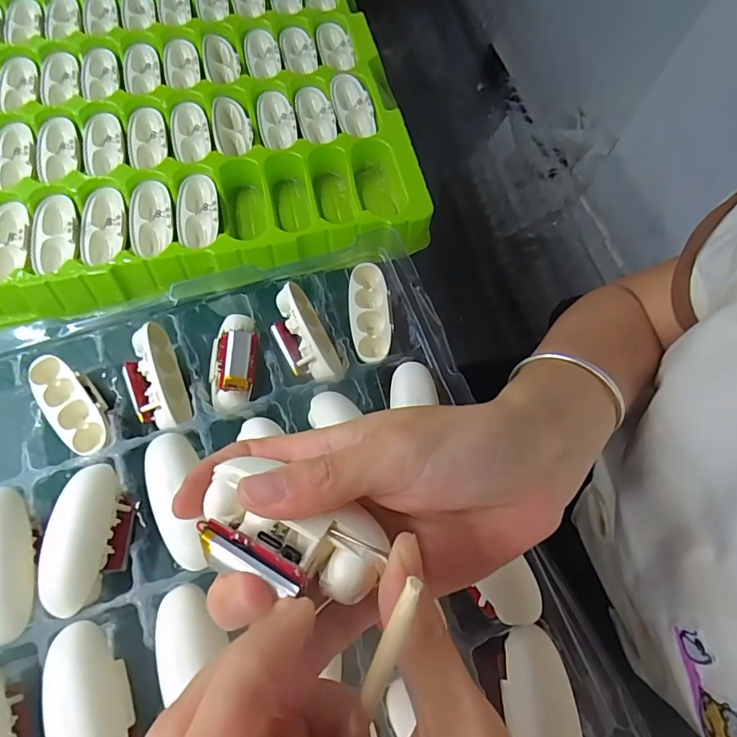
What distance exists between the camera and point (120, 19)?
37.8 cm

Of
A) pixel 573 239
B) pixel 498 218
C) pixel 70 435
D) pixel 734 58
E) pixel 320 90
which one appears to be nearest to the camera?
pixel 70 435

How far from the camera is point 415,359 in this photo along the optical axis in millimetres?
263

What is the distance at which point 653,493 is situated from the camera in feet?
0.841

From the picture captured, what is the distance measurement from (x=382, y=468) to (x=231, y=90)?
33.8 cm

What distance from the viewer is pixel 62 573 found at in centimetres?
20.8

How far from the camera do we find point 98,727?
185 millimetres

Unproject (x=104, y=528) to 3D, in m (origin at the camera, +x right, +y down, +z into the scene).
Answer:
(-0.129, 0.078, 0.224)

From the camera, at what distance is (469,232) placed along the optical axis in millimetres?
1036

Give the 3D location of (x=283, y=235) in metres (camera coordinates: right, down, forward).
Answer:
(-0.054, -0.085, 0.289)

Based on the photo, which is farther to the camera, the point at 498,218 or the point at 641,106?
the point at 498,218

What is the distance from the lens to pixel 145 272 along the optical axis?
0.284 metres

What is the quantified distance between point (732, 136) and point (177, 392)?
2.499 feet

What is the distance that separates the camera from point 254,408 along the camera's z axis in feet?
0.814

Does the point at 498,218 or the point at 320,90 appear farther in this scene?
the point at 498,218

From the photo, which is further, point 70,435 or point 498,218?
point 498,218

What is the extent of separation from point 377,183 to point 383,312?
12.3 cm

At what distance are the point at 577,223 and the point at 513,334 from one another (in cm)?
24.5

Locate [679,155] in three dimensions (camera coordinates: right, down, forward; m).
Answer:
(0.438, -0.300, 0.642)

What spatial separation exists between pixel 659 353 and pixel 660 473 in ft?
0.246

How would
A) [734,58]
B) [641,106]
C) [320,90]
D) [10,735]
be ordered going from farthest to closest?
[641,106], [734,58], [320,90], [10,735]

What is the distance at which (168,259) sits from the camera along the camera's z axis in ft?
0.928

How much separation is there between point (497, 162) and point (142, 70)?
2.674ft
